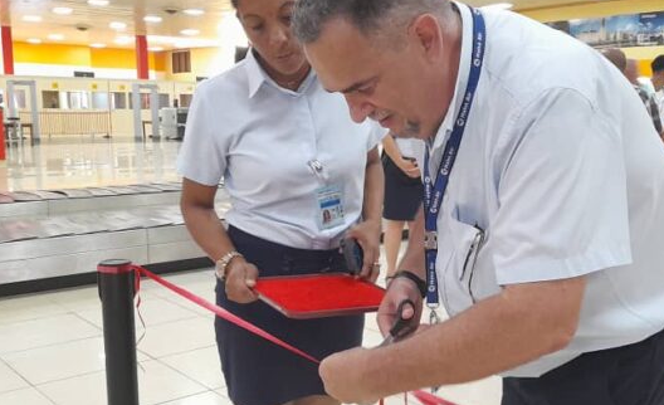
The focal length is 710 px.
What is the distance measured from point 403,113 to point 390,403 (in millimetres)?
2369

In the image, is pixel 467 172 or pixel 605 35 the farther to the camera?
pixel 605 35

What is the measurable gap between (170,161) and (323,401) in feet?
37.4

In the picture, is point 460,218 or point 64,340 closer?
point 460,218

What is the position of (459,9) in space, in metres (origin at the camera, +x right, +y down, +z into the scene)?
(0.17, -0.26, 0.95)

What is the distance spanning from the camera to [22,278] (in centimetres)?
490

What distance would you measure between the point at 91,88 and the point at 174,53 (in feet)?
48.0

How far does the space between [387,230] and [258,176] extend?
3.36 m

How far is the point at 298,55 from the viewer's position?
151cm

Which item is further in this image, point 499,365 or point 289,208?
point 289,208

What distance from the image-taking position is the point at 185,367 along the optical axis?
3.53m

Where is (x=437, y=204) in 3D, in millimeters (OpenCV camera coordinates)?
(158, 3, 1052)

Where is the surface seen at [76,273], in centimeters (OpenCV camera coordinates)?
(-180, 51, 514)

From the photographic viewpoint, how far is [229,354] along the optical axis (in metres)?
1.64

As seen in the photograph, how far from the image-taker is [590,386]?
39.4 inches

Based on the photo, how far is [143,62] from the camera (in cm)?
2662

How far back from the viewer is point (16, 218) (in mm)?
6117

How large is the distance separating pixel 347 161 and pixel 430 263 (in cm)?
58

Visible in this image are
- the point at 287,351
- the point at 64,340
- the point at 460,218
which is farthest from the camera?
the point at 64,340

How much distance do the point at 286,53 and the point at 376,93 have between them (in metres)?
0.60

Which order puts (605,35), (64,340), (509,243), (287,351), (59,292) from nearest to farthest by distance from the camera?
1. (509,243)
2. (287,351)
3. (64,340)
4. (59,292)
5. (605,35)

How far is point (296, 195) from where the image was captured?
5.23 feet

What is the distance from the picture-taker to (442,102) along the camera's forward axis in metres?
0.95
